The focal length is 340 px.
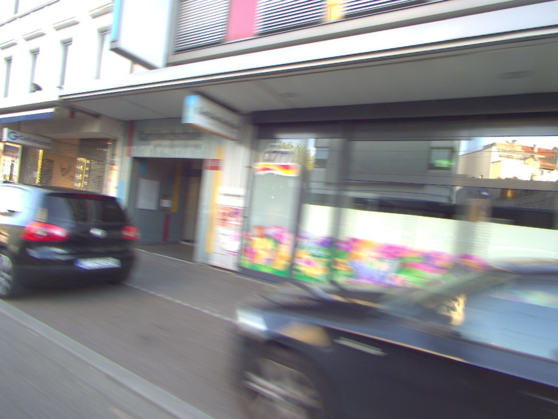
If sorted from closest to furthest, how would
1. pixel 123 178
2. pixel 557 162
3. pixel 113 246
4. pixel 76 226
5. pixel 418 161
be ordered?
pixel 76 226 < pixel 113 246 < pixel 557 162 < pixel 418 161 < pixel 123 178

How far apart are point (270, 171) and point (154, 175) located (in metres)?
4.73

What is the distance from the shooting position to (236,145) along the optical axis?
25.3ft

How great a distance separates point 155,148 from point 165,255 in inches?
107

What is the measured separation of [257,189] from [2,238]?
4337 mm

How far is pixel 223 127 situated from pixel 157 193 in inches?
171

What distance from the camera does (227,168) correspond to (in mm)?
7811

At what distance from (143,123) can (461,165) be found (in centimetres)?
806

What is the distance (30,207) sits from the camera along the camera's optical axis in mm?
4318

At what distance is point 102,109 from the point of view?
8.84 m

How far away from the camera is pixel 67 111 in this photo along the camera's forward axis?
9.57 metres

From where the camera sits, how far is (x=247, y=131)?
7621 millimetres

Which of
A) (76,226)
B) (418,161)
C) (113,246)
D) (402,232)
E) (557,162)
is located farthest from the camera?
(418,161)

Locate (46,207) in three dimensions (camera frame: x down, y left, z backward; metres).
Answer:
(-0.02, 3.01, -4.47)

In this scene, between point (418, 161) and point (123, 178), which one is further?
point (123, 178)

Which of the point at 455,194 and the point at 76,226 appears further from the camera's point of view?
the point at 455,194

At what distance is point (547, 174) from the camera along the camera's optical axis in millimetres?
7483

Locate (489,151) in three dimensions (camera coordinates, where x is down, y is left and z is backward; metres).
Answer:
(-1.01, -3.80, -6.20)

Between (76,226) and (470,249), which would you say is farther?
(470,249)

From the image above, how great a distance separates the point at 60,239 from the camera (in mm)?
4426

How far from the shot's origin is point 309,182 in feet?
22.6

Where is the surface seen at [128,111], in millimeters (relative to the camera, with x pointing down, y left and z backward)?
(-2356, 3756, -8708)

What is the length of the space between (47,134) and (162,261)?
6347 mm
